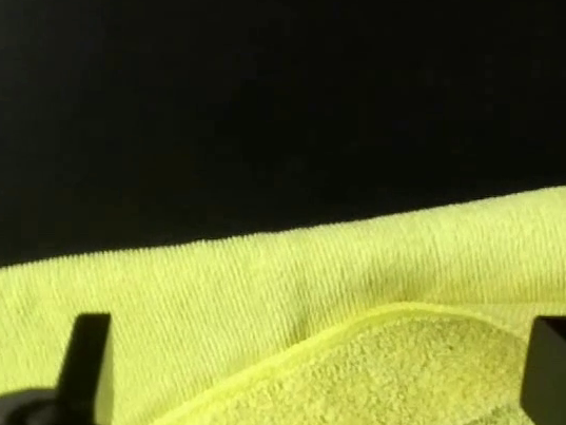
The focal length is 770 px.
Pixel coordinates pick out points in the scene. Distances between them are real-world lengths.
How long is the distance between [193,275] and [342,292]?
50 mm

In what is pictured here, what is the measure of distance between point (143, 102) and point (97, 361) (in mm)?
139

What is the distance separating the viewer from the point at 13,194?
252 millimetres

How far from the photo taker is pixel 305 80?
0.850ft

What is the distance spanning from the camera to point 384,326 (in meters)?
0.262

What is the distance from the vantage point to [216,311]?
257mm

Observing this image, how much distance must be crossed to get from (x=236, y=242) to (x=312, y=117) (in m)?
0.048

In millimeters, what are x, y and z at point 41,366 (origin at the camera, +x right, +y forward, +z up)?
(-83, 256, -53)

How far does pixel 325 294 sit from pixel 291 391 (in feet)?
0.117

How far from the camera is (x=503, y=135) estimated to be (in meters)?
0.269

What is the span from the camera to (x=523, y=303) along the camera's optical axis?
10.20 inches

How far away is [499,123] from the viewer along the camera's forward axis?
26.8 centimetres

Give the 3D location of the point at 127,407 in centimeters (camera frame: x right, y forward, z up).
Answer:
(-5.4, 26.1, -6.8)

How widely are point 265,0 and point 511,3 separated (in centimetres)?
7.9

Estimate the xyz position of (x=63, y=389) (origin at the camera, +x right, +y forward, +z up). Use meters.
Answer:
(-0.036, 0.122, -0.029)

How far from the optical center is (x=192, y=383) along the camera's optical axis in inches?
10.36

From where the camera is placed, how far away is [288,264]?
25.6 cm

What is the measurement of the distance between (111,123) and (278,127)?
0.056 metres
